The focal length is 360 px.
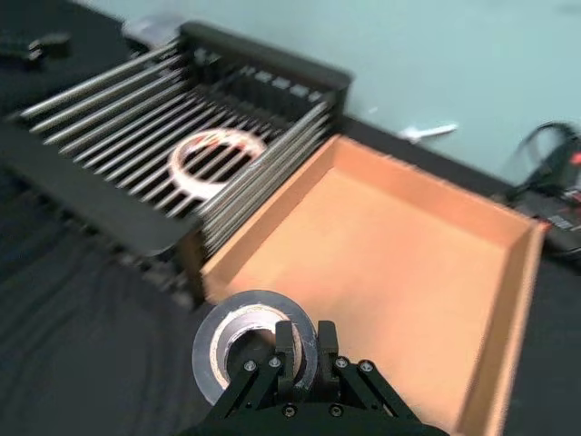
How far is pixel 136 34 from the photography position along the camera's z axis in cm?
48.0

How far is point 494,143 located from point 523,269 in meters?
0.175

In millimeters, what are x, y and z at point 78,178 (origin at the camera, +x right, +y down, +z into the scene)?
(-140, -29, 232)

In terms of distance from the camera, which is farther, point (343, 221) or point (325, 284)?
point (343, 221)

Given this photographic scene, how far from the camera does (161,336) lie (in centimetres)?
25.5

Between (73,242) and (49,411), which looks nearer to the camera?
(49,411)

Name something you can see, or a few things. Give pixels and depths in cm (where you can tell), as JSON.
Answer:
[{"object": "brown box", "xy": [389, 255], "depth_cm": 31.5}, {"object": "silver tape", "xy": [239, 346]}]

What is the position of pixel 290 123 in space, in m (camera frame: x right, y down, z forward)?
(-0.003, -0.112, 0.403)

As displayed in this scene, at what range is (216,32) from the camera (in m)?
0.395

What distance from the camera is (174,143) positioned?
393mm

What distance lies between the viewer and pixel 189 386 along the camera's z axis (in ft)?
0.768

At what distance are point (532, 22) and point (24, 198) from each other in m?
0.487

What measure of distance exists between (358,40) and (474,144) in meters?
0.178

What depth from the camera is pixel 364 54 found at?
1.355 feet

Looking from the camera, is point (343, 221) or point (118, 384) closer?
point (118, 384)

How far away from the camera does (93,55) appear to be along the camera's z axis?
531 millimetres

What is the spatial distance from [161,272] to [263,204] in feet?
0.324

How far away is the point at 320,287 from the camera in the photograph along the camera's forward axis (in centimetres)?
29.0
